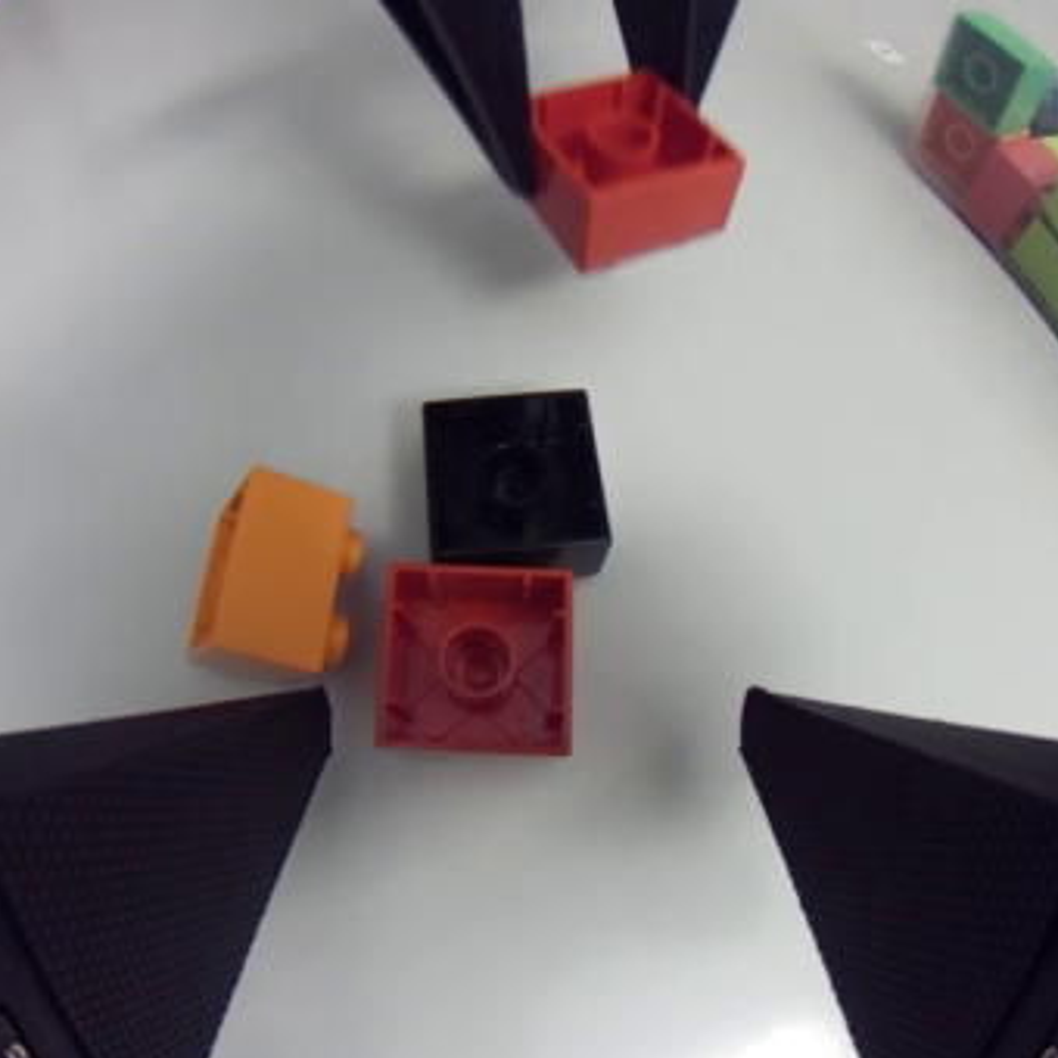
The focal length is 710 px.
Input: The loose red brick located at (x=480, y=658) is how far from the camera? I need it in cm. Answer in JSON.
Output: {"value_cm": 11.9}
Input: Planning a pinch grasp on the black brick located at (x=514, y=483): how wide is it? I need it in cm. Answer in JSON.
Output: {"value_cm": 3.2}
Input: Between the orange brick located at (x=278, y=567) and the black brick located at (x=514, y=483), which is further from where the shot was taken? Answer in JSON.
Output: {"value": "black brick"}
